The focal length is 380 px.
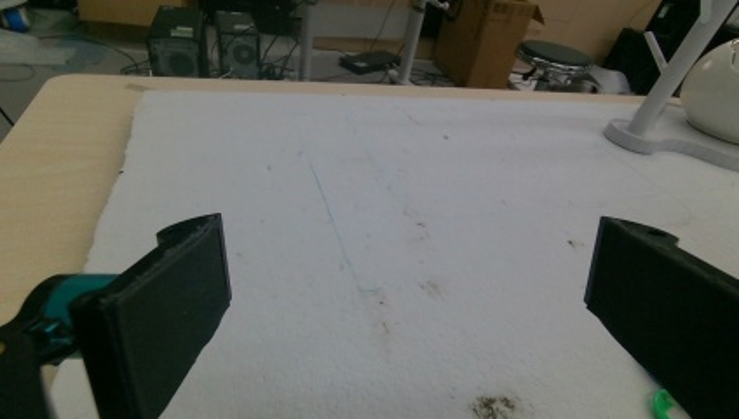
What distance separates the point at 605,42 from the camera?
2532 mm

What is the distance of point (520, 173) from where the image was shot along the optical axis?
342 millimetres

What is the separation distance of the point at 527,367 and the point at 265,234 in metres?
0.16

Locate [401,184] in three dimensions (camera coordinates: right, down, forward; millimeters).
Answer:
(26, -19, 296)

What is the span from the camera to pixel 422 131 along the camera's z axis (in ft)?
1.23

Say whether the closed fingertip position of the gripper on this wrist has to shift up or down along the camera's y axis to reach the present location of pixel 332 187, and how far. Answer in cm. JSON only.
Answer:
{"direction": "up", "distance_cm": 2.2}

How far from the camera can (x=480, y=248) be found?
0.828 ft

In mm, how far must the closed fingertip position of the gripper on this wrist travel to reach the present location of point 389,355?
93

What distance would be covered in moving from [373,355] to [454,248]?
9.7cm

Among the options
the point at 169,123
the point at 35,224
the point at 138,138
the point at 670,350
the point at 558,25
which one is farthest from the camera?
the point at 558,25

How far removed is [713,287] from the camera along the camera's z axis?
0.06m

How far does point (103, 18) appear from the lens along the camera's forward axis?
206.3 cm

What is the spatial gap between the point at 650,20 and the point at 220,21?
2.68m

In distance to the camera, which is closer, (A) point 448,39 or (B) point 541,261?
(B) point 541,261

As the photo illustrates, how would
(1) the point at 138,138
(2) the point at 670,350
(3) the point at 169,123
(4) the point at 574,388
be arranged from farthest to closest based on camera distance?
(3) the point at 169,123
(1) the point at 138,138
(4) the point at 574,388
(2) the point at 670,350

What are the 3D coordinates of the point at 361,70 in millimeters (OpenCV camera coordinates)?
(-36, -806, 2216)

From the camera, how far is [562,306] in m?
0.22

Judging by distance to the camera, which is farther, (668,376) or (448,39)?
(448,39)

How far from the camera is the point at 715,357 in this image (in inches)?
2.44

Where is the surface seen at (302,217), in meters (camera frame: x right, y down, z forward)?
(-0.043, 0.006, 0.247)

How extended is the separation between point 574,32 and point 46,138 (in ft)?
9.58

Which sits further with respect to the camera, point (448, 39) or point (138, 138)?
point (448, 39)

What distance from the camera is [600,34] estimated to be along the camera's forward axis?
98.24 inches

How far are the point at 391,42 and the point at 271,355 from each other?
2.41 metres

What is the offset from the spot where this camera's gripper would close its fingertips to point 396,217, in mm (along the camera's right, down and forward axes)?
(9, 0, 151)

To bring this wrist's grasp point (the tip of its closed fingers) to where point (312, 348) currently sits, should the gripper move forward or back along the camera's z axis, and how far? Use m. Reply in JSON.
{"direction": "forward", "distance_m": 0.064}

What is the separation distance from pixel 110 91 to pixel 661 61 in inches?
22.67
